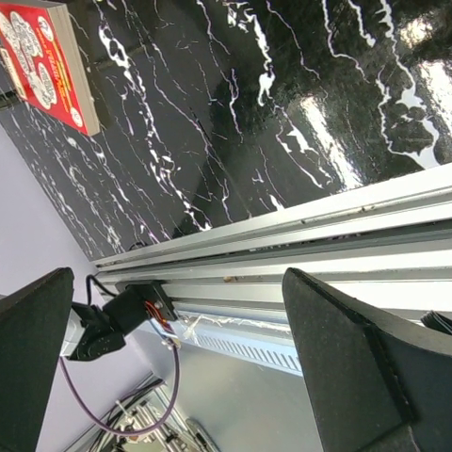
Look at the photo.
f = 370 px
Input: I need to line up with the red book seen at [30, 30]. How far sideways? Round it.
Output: 0.15 m to the left
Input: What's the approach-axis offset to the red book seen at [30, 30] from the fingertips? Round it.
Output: 0.32 m
